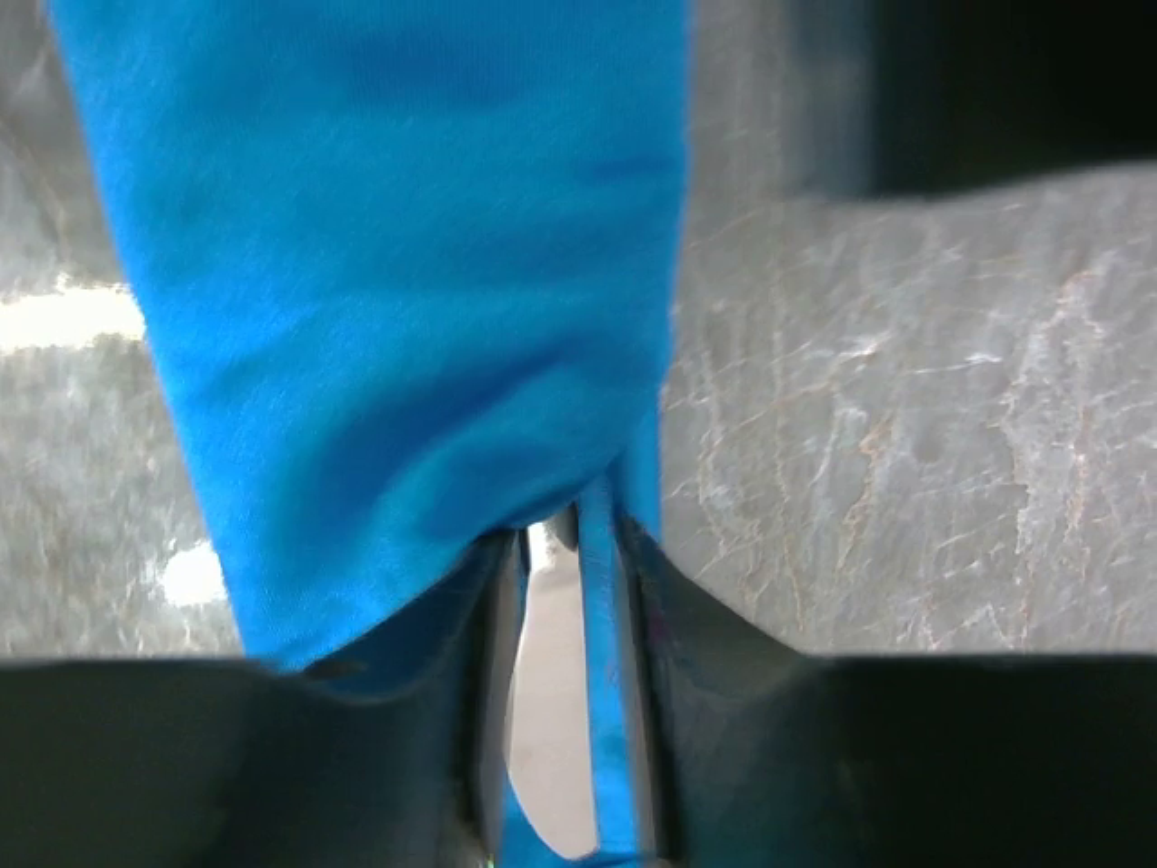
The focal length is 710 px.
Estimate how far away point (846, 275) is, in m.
0.16
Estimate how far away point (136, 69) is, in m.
0.09
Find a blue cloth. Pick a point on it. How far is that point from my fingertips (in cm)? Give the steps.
Where the fingertips would meet: at (566, 534), depth ≈ 14.9 cm
Blue cloth: at (395, 212), depth ≈ 10.5 cm
Forward = object depth - fingertip depth = 10.5 - 14.9 = -4.4 cm
Right of the fingertips ≈ -2.5 cm
Down from the fingertips ≈ -5.4 cm
Distance = sqrt(forward^2 + right^2 + down^2) = sqrt((-4.4)^2 + (-2.5)^2 + (-5.4)^2) = 7.4 cm
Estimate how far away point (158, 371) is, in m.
0.12
